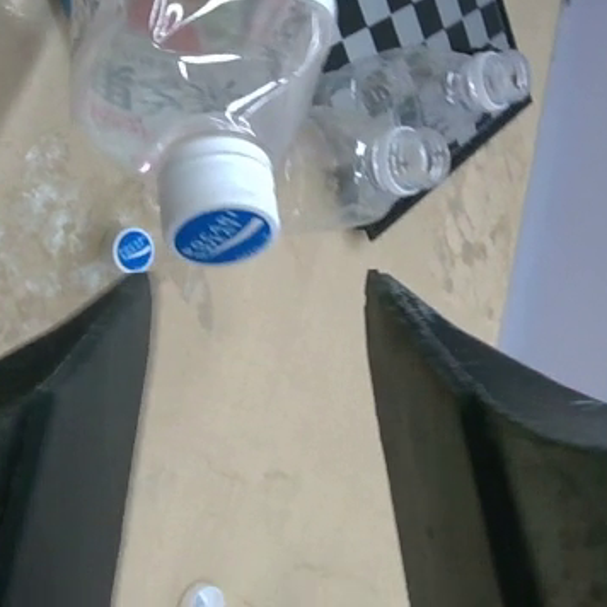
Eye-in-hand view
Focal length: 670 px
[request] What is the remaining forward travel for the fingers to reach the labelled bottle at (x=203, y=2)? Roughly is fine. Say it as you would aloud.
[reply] Seven centimetres
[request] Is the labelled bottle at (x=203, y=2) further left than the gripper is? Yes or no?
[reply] Yes
